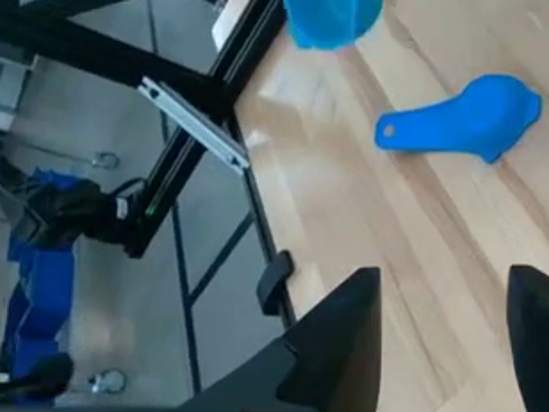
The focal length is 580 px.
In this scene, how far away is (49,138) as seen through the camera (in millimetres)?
4671

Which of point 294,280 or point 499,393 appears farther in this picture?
point 294,280

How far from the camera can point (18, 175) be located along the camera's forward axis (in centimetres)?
76.5

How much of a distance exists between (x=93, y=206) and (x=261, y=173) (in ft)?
0.95

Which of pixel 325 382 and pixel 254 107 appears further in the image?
pixel 254 107

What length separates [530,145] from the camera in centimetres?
32.8

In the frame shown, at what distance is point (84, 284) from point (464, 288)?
3724 mm

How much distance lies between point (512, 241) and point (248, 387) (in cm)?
29.8

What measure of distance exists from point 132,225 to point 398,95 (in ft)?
1.65

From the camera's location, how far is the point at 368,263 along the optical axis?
1.436ft

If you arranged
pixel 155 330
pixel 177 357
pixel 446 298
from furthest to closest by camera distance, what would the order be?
pixel 155 330 → pixel 177 357 → pixel 446 298

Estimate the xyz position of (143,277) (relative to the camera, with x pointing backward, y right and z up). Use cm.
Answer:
(-337.4, -69.4, -38.9)

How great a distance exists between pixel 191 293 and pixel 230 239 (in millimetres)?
391

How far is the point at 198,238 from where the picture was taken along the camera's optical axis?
9.438 feet

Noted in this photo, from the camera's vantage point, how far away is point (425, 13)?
17.43 inches

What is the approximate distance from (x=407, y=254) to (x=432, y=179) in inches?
2.21

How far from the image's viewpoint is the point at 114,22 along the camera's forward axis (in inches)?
170.22

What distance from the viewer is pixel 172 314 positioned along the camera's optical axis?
2.93 m

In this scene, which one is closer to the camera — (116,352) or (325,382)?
(325,382)

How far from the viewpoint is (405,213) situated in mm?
413

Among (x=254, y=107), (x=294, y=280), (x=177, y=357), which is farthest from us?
(x=177, y=357)

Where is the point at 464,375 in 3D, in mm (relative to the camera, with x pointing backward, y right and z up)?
(-336, 115, -103)

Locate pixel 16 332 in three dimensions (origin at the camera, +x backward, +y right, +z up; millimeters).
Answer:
(-3375, -1332, -667)
